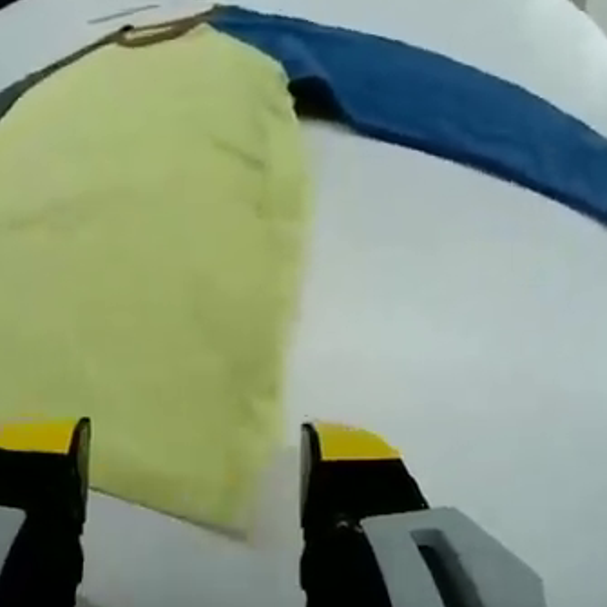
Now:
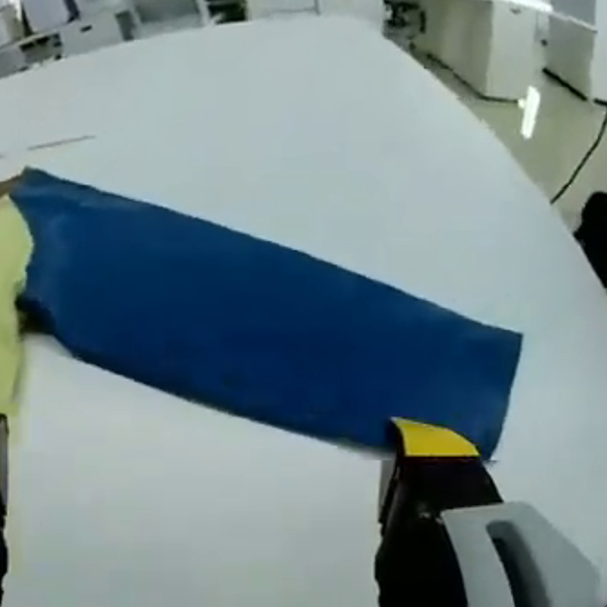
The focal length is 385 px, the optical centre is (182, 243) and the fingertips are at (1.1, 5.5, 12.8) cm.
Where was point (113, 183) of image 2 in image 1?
[325, 21]
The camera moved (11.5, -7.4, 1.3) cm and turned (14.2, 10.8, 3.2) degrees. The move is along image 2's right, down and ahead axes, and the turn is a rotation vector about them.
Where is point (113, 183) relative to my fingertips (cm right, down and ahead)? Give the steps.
In image 1: (325, 21)
Lens distortion: too large to triangulate
Estimated depth ~ 35.2 cm
Right of the camera ~ -6.5 cm
Down from the camera ~ -5.6 cm
Offset = (right, down, depth) - fingertips = (-6.5, -5.6, 35.2) - (1.1, 5.5, 12.8) = (-7.6, -11.1, 22.4) cm
Between the fingers? no
